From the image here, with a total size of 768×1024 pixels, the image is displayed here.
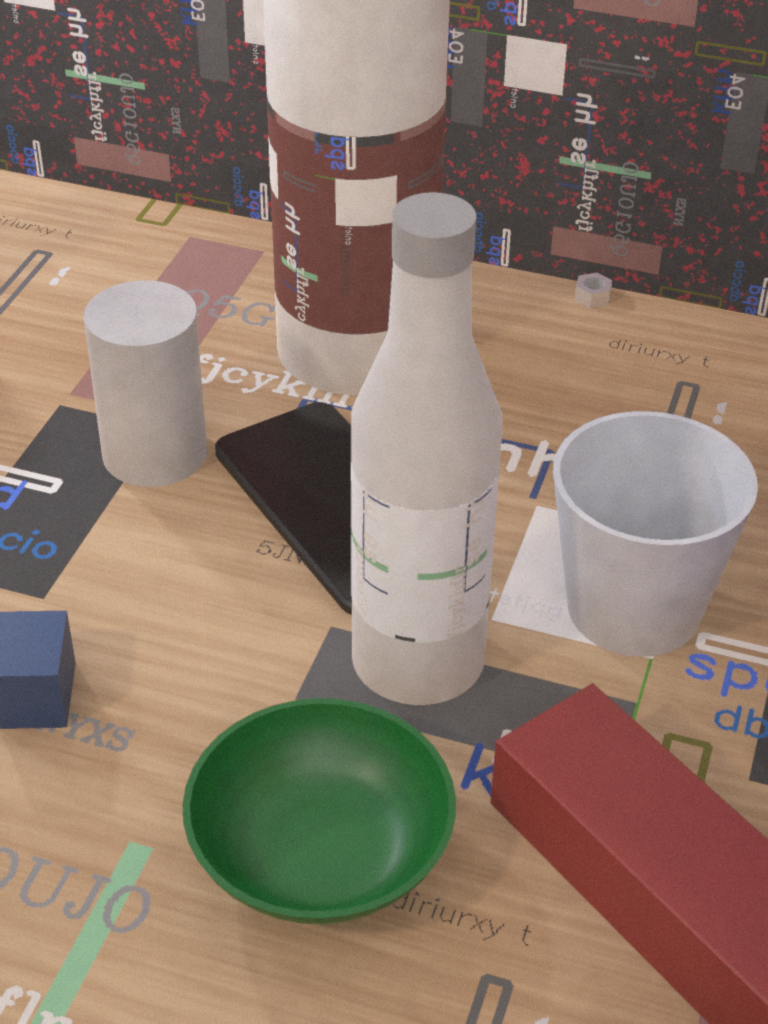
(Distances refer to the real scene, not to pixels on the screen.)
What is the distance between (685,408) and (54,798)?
39.6 centimetres

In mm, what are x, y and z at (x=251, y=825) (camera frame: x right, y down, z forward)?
(-54, 127, 676)

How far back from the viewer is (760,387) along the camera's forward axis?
901 millimetres

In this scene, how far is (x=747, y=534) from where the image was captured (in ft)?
2.672

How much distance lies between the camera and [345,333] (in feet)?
2.838

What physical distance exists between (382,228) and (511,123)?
0.324 m

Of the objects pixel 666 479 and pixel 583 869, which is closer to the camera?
pixel 583 869

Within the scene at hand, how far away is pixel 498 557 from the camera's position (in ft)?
2.626

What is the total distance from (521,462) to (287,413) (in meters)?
0.124

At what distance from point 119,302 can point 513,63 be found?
0.401 meters

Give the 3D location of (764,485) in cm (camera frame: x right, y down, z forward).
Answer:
(19.2, -1.3, 84.1)

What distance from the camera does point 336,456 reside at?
2.762 feet

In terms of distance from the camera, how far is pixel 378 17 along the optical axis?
749mm

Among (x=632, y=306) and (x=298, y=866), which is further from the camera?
(x=632, y=306)

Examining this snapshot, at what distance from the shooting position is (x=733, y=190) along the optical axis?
3.583 feet

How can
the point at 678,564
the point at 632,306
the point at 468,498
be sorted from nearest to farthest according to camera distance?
the point at 468,498, the point at 678,564, the point at 632,306

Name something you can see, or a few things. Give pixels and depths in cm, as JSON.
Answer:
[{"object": "cylinder", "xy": [147, 382], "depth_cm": 79.2}, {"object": "cup", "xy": [648, 500], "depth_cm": 77.5}]

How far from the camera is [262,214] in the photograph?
4.026 feet
